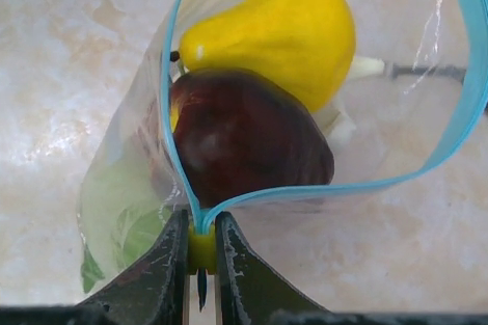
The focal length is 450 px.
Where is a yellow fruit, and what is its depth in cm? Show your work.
Location: (282, 35)
Opposite edges: (222, 11), (353, 55)
Apparent size = √((353 - 222)² + (55 - 11)²) = 138 px
Real size ≈ 6.6 cm
Depth = focal length · real size / apparent size = 450 · 6.6 / 138 = 21.5 cm
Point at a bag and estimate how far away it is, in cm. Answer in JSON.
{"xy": [399, 48], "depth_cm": 46.0}
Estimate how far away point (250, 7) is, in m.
0.205
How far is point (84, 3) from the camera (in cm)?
45.6
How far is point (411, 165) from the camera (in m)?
0.418
